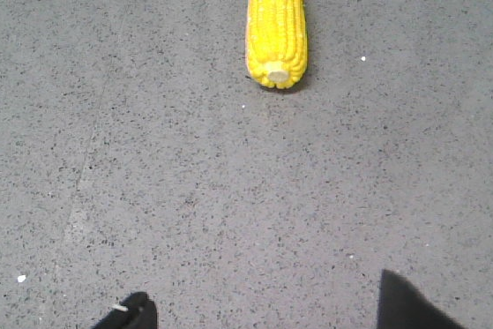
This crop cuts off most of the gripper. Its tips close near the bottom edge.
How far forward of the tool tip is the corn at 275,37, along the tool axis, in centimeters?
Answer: 27.3
